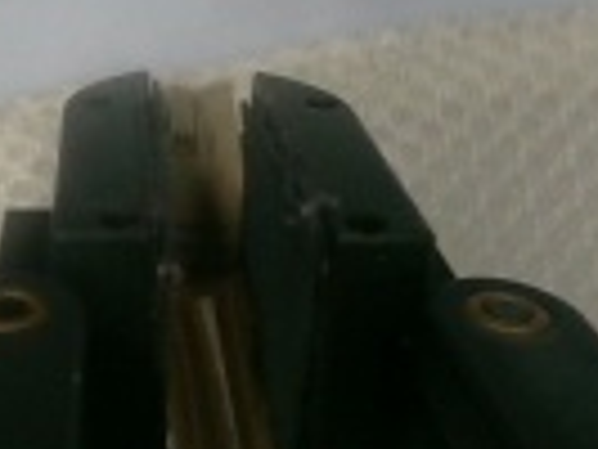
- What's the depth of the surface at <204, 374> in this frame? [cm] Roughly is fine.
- 10 cm.
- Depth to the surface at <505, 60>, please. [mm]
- 142 mm.
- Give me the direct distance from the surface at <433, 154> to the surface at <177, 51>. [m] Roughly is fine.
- 0.04 m.
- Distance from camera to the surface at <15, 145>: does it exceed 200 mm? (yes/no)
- No.
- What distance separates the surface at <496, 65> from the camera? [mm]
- 141 mm.
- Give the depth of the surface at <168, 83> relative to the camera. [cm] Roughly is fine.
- 14 cm.
